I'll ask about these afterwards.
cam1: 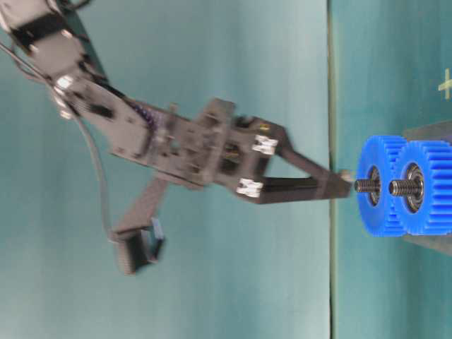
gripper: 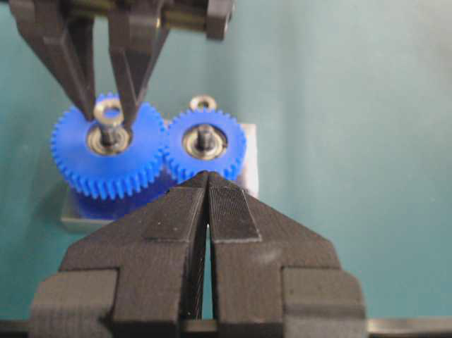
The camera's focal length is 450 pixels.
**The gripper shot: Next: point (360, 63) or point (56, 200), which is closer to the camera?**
Point (56, 200)

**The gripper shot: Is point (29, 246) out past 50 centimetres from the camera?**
No

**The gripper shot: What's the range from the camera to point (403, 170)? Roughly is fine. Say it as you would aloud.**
Forty centimetres

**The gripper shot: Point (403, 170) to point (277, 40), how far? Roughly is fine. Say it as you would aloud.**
Nineteen centimetres

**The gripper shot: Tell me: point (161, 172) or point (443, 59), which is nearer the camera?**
Point (161, 172)

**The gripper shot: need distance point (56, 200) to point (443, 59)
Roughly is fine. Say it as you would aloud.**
Forty-two centimetres

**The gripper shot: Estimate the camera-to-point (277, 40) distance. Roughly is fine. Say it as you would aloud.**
Forty-eight centimetres

